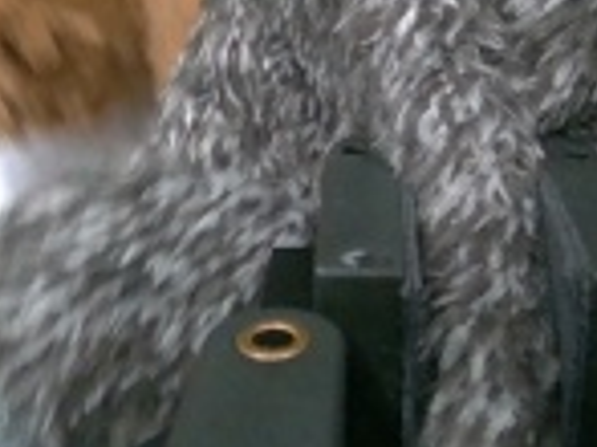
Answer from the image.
[INFO] viewer distance to point 566,34: 9.3 centimeters
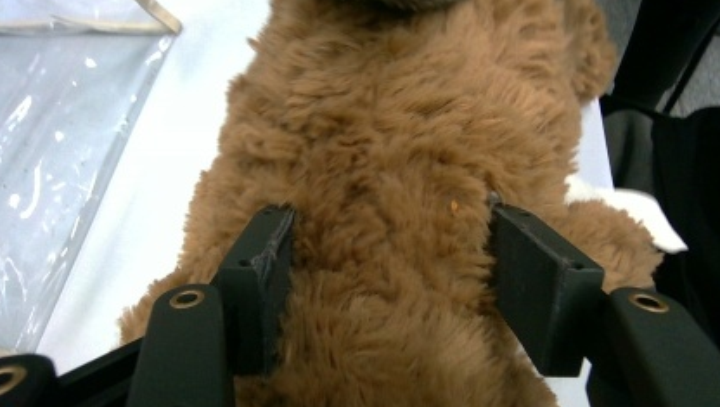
[INFO] viewer distance to point 244,239: 8.1 centimeters
